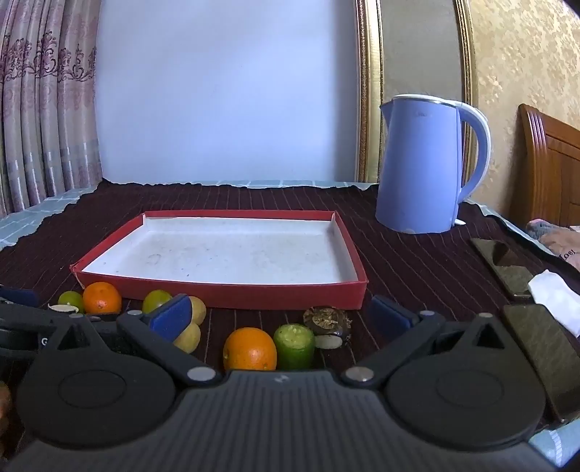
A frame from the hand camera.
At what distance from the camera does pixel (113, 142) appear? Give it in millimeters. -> 1059 mm
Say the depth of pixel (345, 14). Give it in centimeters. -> 71 cm
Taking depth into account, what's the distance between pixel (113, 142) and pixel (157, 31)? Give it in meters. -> 0.56 m
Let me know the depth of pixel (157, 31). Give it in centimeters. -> 83 cm
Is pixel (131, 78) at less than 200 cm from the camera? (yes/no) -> yes
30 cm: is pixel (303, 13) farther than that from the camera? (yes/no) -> yes
